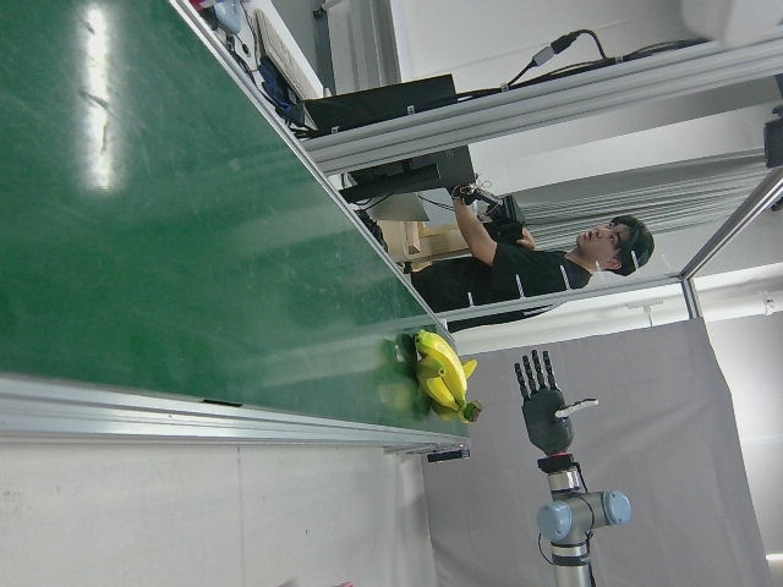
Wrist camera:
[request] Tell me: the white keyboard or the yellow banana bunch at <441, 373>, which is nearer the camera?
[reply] the yellow banana bunch
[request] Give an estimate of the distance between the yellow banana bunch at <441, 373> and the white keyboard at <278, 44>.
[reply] 89.3 centimetres
